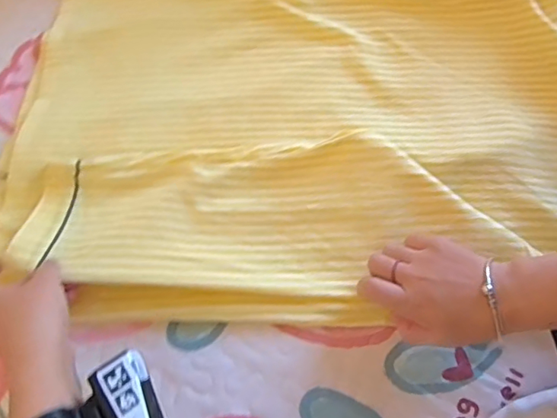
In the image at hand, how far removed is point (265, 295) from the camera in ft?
1.60

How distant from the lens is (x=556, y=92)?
48.6cm

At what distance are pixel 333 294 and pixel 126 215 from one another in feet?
0.71

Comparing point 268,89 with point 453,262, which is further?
point 268,89

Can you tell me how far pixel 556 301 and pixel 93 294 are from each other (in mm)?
394

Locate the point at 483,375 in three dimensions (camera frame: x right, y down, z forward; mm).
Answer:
(194, 152, 478)

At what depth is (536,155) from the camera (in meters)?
0.49

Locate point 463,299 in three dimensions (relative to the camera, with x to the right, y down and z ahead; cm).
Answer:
(15.2, 7.1, 40.8)

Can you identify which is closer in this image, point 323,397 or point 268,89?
point 323,397

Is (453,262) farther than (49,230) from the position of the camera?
No

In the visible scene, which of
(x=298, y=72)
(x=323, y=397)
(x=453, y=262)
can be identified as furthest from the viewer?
(x=298, y=72)

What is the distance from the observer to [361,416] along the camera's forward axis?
468 mm

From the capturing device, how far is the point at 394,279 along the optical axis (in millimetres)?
436

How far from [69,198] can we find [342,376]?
31.5 centimetres

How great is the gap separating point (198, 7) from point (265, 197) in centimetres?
24.3

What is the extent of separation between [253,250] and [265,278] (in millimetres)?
29

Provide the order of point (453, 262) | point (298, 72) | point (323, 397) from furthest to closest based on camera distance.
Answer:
point (298, 72), point (323, 397), point (453, 262)

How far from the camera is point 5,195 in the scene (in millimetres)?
518

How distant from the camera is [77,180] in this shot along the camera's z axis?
0.51 m

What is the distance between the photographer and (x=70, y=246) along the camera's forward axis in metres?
0.48

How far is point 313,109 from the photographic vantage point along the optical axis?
20.50 inches

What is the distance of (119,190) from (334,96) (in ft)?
0.80

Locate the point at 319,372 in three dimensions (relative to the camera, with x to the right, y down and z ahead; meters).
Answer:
(0.040, 0.145, 0.478)
